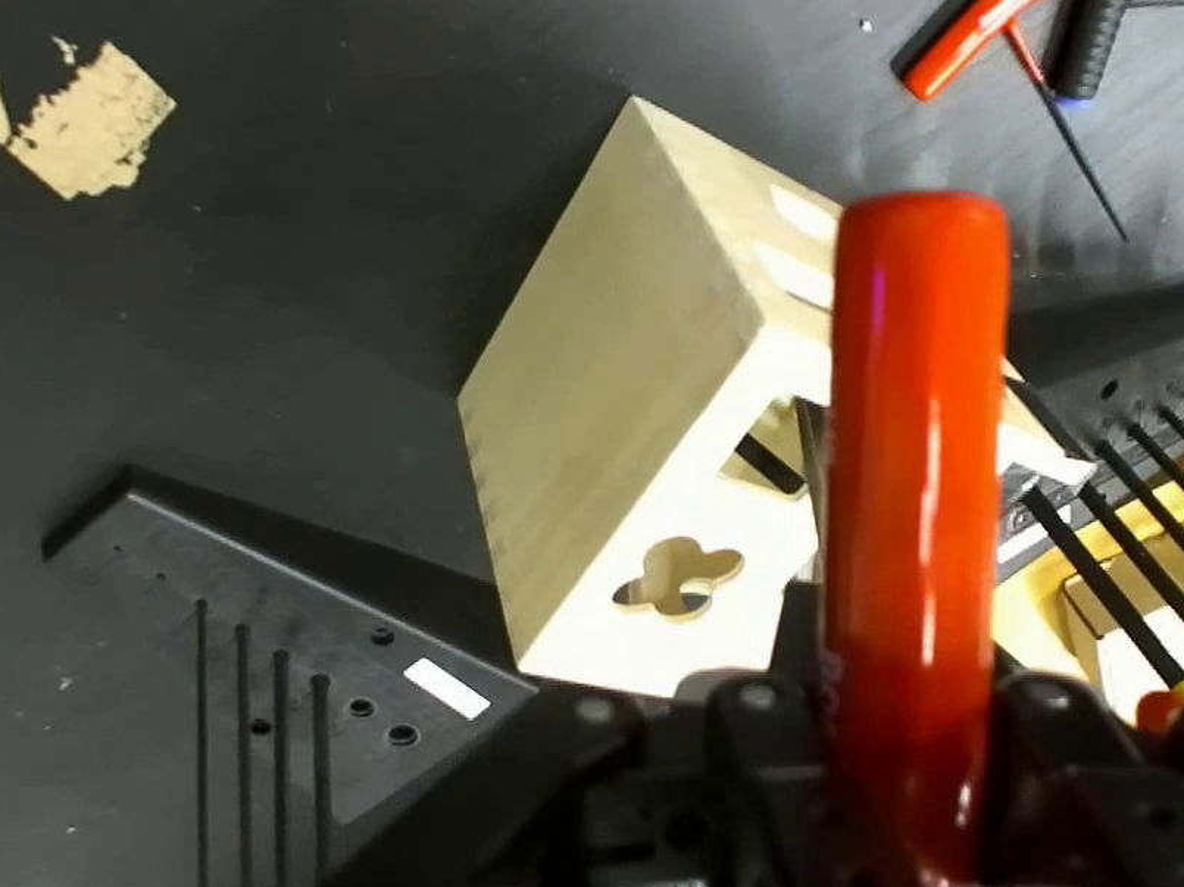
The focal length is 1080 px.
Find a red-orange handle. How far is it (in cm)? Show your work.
Pixel: (922, 484)
Edge pixels: (824, 533), (996, 540)
Size in the image = √((996 - 824)² + (540 - 533)²) = 172 px
True size ≈ 1.9 cm
Distance from the camera = focal length · true size / size in the image = 1080 · 1.9 / 172 = 11.9 cm
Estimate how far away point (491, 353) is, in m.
0.406
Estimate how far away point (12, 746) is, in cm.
50.9
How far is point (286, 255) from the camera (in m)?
0.373
